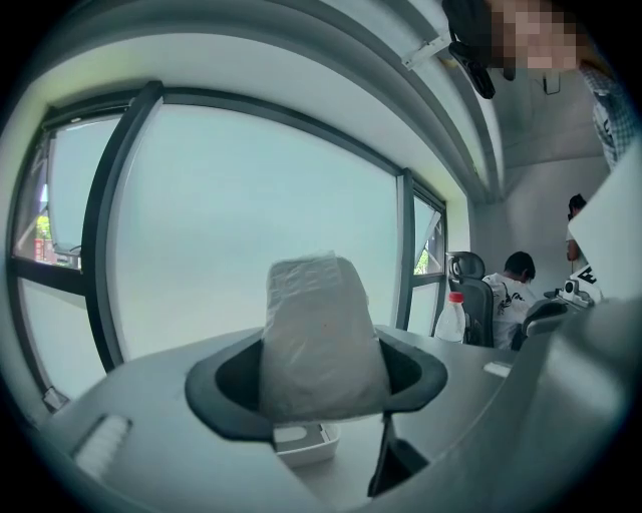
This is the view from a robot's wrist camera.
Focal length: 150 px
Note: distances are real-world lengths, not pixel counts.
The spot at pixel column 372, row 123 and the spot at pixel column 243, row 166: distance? The distance from the spot at pixel column 372, row 123 to the spot at pixel column 243, row 166 is 27.7 inches.
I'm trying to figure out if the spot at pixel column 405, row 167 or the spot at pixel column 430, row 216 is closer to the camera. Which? Of the spot at pixel column 430, row 216 and the spot at pixel column 405, row 167, the one nearer the lens is the spot at pixel column 405, row 167.
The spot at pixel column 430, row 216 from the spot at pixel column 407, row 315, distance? The segment joining the spot at pixel column 430, row 216 and the spot at pixel column 407, row 315 has a length of 47.9 inches.
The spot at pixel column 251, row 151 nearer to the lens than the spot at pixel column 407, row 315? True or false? true
